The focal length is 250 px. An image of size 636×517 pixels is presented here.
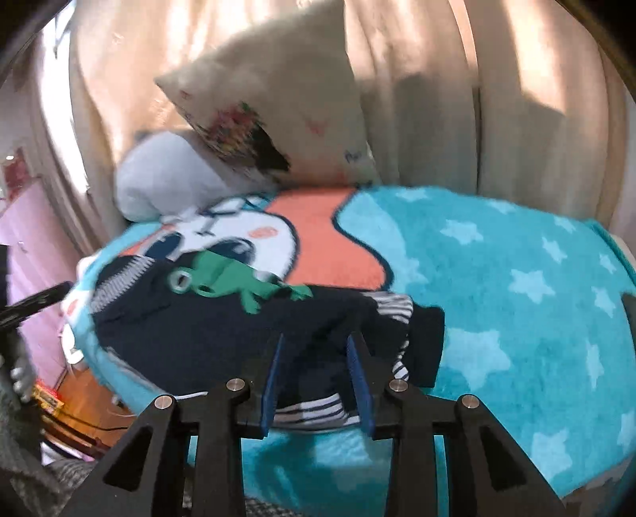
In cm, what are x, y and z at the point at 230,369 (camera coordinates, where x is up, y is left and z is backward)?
(-6.9, 6.1, -16.0)

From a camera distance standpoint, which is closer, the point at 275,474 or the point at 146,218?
the point at 275,474

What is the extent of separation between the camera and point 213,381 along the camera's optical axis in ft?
0.507

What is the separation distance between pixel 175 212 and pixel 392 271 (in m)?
0.438

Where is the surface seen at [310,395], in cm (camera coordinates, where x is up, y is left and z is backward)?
(-7.0, 0.2, -12.9)

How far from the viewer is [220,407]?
0.064m

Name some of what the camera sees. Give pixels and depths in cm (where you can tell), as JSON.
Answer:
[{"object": "striped cuff", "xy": [392, 310], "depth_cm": 16.2}, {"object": "pants", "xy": [223, 330], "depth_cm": 19.1}, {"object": "floor", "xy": [80, 398]}, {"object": "blanket", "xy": [517, 298], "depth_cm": 17.2}]

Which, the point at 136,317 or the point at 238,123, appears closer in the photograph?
the point at 136,317

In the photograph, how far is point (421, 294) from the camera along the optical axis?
8.14 inches

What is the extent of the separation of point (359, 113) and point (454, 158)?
0.553 ft

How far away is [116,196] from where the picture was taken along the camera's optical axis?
1.537 ft

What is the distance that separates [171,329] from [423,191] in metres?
0.380

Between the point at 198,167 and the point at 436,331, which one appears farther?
the point at 198,167

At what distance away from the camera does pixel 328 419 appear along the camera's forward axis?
12.3cm

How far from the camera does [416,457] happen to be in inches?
1.80

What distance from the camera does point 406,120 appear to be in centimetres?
30.0

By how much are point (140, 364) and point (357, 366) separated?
0.200 metres

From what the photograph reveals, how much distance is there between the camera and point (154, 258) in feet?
1.151
